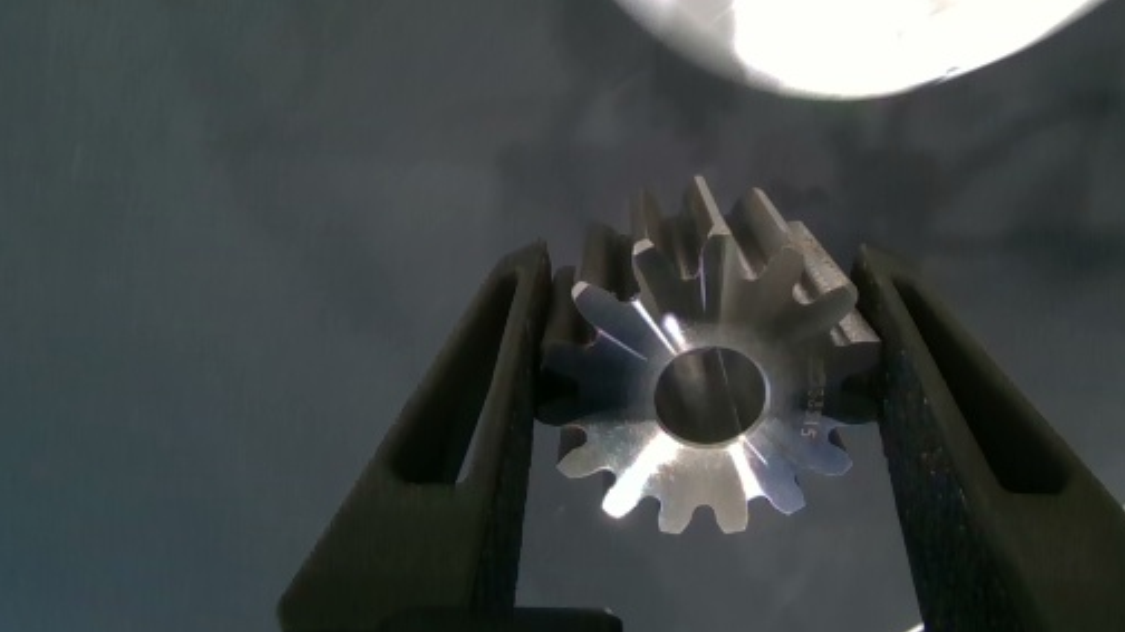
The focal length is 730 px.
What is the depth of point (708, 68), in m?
0.17
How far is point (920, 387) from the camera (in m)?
0.09
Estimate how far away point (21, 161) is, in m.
0.18
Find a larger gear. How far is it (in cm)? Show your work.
Location: (719, 356)
Opposite edges: (667, 529), (752, 191)
Size in the image = sqrt((752 - 667)^2 + (529 - 191)^2) = 349 px
Real size: about 5.4 cm
Depth = focal length * real size / size in the image = 730 * 5.4 / 349 = 11.3 cm
